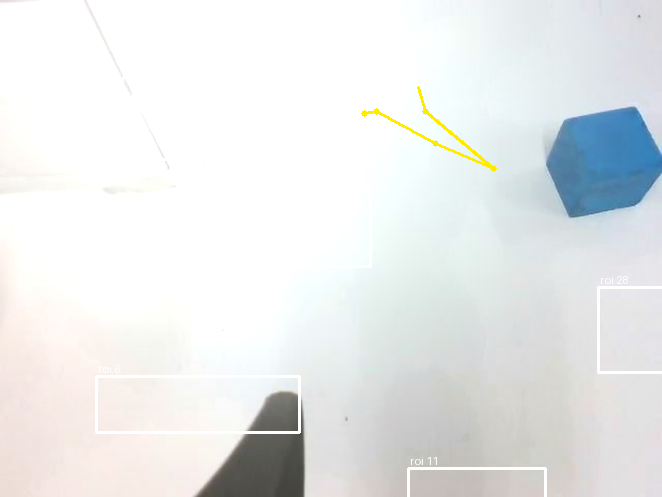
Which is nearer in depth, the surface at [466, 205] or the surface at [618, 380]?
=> The surface at [618, 380].
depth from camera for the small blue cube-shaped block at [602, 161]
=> About 40.1 cm.
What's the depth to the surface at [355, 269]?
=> About 43.5 cm.
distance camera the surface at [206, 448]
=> About 38.8 cm.
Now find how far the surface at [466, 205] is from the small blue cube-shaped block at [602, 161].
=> About 9.3 cm.
